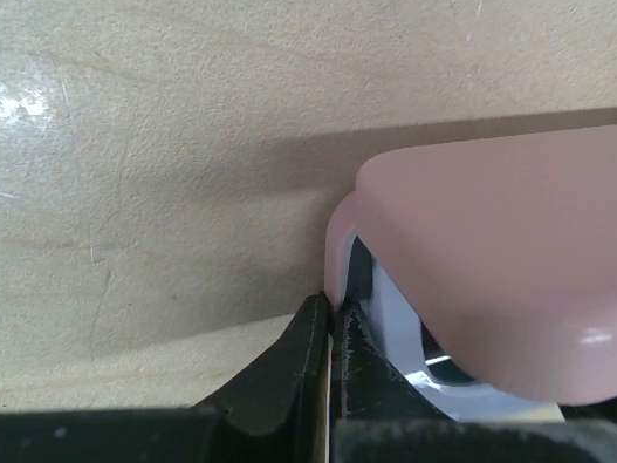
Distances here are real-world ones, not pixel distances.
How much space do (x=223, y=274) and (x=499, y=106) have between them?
8.9 centimetres

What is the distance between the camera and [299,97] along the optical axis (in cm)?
11.9

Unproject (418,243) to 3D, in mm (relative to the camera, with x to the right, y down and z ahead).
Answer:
(18, 2, 79)

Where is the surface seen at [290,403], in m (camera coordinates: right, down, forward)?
(-0.002, 0.025, 0.075)

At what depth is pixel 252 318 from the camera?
0.496 feet

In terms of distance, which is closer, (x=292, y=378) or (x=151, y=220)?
(x=292, y=378)

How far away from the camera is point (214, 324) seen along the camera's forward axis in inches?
5.86

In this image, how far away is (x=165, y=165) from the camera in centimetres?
12.0

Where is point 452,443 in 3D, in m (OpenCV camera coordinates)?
(0.009, 0.014, 0.031)

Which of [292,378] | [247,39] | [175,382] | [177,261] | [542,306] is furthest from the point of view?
[175,382]

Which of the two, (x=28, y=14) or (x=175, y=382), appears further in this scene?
(x=175, y=382)

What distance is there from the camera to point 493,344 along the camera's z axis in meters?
0.06

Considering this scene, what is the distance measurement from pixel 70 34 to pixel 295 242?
0.07m

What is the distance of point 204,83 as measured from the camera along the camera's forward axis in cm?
11.2

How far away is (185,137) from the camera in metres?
0.12

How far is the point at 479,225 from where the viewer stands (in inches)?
3.16

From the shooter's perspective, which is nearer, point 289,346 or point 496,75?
point 289,346

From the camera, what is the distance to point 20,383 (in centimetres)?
14.3

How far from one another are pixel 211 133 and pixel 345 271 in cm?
4.8

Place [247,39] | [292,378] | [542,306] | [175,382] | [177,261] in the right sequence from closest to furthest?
1. [542,306]
2. [292,378]
3. [247,39]
4. [177,261]
5. [175,382]

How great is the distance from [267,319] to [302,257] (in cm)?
2.3

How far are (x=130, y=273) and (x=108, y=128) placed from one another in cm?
3.9

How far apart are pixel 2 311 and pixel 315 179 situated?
8.3 cm
